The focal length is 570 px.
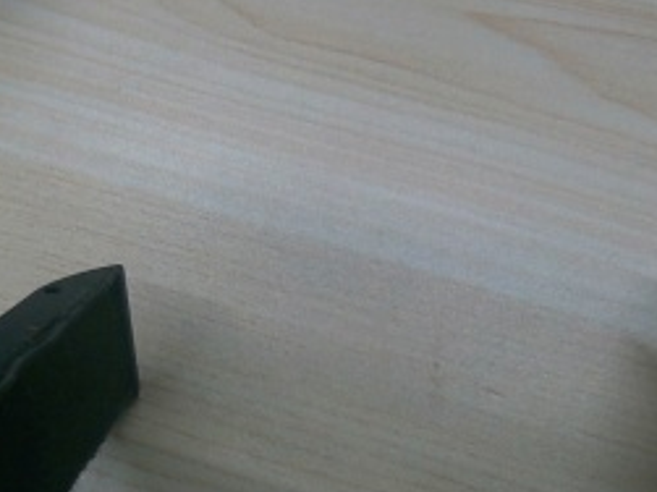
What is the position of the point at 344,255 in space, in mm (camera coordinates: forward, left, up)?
(110, -3, -2)

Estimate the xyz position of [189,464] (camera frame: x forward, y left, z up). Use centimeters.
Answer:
(9.4, 2.2, -3.6)

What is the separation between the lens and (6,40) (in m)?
0.141

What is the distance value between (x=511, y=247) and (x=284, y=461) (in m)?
0.057

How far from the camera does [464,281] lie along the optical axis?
0.106m

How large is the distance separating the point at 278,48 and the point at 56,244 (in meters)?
0.066

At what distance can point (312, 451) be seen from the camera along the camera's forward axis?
0.094 metres

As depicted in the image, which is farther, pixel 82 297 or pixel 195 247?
pixel 195 247

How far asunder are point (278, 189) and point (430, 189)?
31mm

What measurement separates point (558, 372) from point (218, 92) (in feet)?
0.302

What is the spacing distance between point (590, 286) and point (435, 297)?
29 millimetres

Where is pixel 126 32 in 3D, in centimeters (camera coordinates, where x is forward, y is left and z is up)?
(14.0, 4.8, 5.2)

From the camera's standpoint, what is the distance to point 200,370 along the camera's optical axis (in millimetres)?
101

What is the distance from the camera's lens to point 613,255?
107 millimetres

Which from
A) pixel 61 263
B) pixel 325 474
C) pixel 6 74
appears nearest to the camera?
pixel 325 474

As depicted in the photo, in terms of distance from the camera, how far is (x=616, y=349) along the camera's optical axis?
0.098 metres

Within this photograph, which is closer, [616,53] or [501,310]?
[501,310]

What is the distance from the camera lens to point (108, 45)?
0.138m

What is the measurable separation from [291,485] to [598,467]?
0.163 feet

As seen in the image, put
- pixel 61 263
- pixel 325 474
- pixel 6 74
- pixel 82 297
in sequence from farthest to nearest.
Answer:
pixel 6 74 → pixel 61 263 → pixel 325 474 → pixel 82 297

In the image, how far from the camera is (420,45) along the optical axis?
0.134m

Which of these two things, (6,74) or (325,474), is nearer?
(325,474)

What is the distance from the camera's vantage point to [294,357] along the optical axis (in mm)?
101
